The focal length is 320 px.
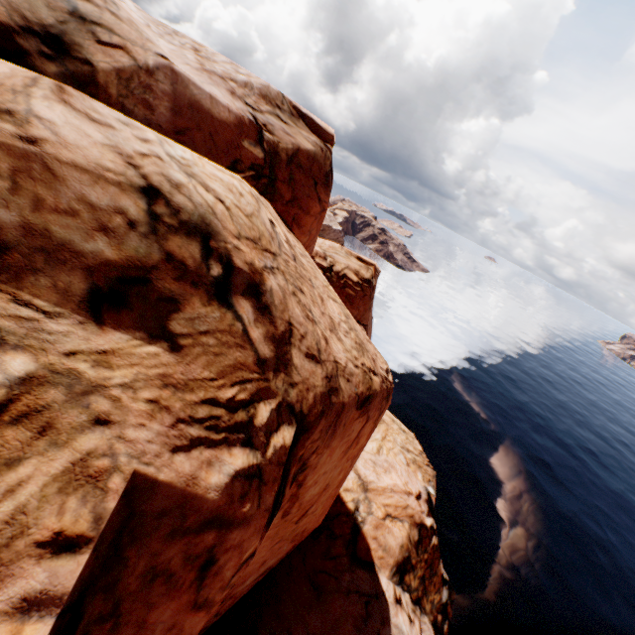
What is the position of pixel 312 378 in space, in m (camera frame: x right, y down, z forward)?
(-0.11, 1.25, 6.48)

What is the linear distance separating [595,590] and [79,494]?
5494cm

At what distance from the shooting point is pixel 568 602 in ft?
107

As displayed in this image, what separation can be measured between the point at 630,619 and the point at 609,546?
395 inches

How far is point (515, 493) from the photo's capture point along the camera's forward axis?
1708 inches

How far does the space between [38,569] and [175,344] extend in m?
2.32

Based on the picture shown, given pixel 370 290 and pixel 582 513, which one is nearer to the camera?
pixel 370 290

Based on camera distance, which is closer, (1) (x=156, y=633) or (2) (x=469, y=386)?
(1) (x=156, y=633)

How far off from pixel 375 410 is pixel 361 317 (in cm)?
2107

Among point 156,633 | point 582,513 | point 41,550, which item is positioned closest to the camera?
point 41,550

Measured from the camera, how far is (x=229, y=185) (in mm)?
6492

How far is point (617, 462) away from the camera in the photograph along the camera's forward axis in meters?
64.1

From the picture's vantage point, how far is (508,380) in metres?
76.2

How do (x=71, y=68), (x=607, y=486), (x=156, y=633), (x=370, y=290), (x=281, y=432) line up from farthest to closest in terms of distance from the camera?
(x=607, y=486)
(x=370, y=290)
(x=71, y=68)
(x=281, y=432)
(x=156, y=633)

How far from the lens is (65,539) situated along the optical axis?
2416 millimetres

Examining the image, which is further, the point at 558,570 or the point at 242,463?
the point at 558,570

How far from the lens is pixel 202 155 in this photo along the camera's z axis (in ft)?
27.6

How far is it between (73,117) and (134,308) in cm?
258

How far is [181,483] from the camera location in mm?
3312

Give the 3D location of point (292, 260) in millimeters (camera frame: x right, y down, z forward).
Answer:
(-673, -1518, 8445)

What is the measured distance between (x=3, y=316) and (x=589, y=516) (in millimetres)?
66938

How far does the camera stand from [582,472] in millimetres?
55281

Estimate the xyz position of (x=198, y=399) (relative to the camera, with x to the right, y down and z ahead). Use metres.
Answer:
(-1.52, 1.05, 4.07)
